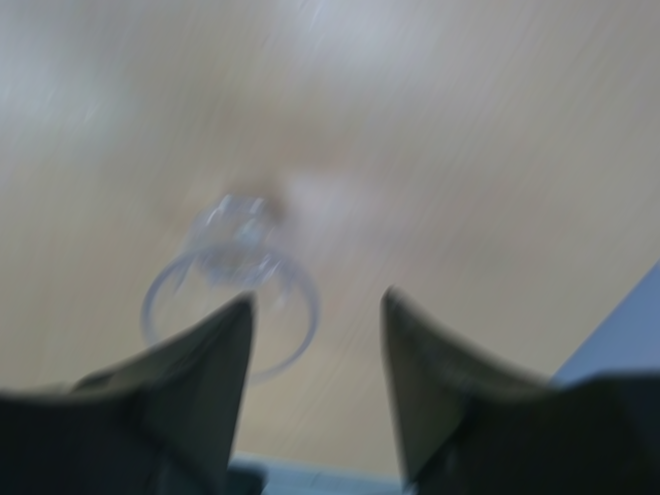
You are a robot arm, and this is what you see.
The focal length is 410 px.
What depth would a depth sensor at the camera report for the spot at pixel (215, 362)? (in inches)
4.0 in
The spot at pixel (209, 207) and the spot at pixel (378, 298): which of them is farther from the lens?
the spot at pixel (378, 298)
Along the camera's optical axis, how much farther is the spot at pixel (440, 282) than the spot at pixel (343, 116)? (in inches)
2.4 in
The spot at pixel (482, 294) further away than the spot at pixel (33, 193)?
yes
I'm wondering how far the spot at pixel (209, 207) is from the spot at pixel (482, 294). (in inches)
7.0 in
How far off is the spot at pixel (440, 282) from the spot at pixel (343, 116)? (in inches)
4.7 in
